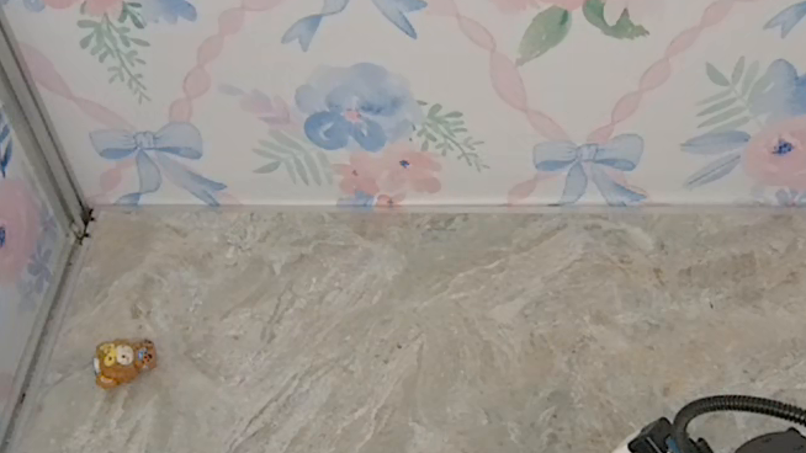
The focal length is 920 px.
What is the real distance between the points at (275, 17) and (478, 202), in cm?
36.8
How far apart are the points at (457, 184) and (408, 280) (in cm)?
16.1
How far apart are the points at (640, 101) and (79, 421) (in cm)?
76.3
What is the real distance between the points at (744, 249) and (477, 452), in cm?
46.4
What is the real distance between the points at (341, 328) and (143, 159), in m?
0.367
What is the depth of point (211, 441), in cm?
101.6
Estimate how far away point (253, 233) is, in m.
1.215
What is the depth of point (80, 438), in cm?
101.7
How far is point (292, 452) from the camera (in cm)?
100.9
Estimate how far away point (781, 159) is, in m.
1.212
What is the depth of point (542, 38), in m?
1.069
